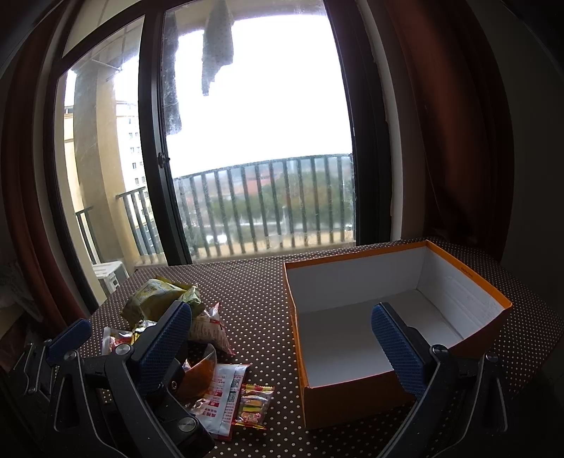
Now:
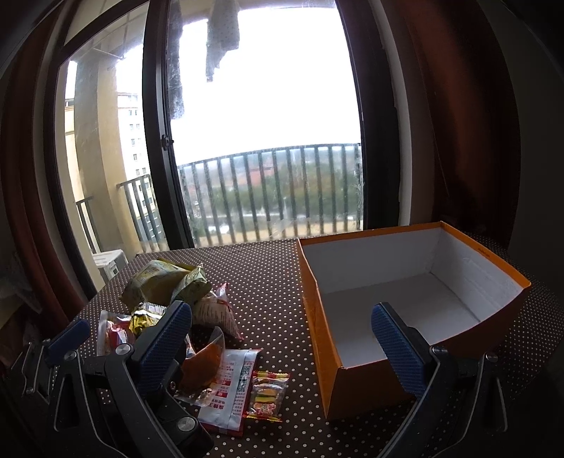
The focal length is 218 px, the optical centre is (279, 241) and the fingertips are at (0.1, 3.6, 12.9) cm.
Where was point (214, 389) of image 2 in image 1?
[207, 399]
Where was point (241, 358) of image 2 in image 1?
[231, 372]
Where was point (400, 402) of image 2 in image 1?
[375, 416]
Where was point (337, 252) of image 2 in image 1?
[322, 273]
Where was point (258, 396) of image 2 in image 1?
[245, 406]
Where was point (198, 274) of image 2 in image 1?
[193, 295]
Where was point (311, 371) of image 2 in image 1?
[294, 385]
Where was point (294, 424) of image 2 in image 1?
[277, 431]
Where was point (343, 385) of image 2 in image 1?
[313, 401]
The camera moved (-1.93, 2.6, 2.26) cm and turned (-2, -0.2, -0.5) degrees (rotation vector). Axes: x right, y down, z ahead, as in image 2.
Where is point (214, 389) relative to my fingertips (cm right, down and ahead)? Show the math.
Match in image 1: (207, 399)
Lens distortion: too large to triangulate
Estimated depth ≈ 20.7 cm
Right of the camera ≈ -7.7 cm
Down from the camera ≈ 17.6 cm
From the fingertips = (right, down, depth) − fingertips = (-7.7, 17.6, 20.7) − (0.1, 3.6, 12.9) = (-7.8, 14.0, 7.8) cm
Is that point where the fingertips would close? no
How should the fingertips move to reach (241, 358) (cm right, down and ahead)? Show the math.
Match in image 1: (231, 372)
Lens distortion: too large to triangulate
Estimated depth ≈ 25.0 cm
Right of the camera ≈ -5.0 cm
Down from the camera ≈ 15.1 cm
From the fingertips = (right, down, depth) − fingertips = (-5.0, 15.1, 25.0) − (0.1, 3.6, 12.9) = (-5.1, 11.5, 12.1) cm
Is that point where the fingertips would close? no
